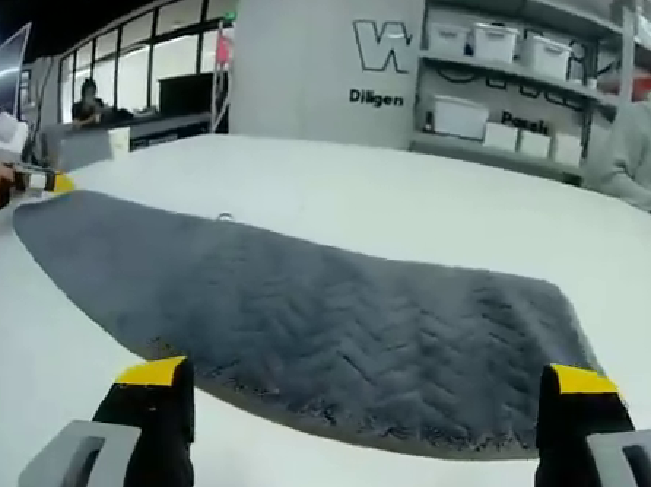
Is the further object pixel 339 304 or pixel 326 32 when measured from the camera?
pixel 326 32

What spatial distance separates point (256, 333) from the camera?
0.18 metres

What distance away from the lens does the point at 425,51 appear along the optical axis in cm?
159.0

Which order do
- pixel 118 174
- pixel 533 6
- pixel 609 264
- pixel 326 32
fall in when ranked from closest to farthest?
pixel 609 264 < pixel 118 174 < pixel 533 6 < pixel 326 32

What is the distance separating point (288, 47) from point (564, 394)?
2891mm

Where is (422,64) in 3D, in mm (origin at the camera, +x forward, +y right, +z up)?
(2098, 755, 1441)

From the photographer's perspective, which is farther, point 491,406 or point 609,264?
point 609,264

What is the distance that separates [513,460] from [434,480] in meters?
0.04

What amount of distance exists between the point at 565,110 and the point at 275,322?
2.82 metres

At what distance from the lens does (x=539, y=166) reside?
6.623 feet

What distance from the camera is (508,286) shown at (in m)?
0.22

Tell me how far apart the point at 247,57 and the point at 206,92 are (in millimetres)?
804

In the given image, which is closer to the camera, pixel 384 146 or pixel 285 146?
pixel 285 146

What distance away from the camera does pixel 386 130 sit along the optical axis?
2.45 m

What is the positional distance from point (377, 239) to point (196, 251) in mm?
188

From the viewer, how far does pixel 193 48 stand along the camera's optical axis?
3.13m

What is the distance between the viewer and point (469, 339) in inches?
7.02

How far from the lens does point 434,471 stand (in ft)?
0.36

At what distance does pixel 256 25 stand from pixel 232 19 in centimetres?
100.3

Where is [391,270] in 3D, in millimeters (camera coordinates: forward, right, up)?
(258, 56, -23)

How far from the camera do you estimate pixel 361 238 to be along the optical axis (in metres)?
0.34

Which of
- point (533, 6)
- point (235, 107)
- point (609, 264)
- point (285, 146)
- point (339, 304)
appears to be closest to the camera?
point (339, 304)

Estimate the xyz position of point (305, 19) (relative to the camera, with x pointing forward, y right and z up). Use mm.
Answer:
(2176, -225, 1939)
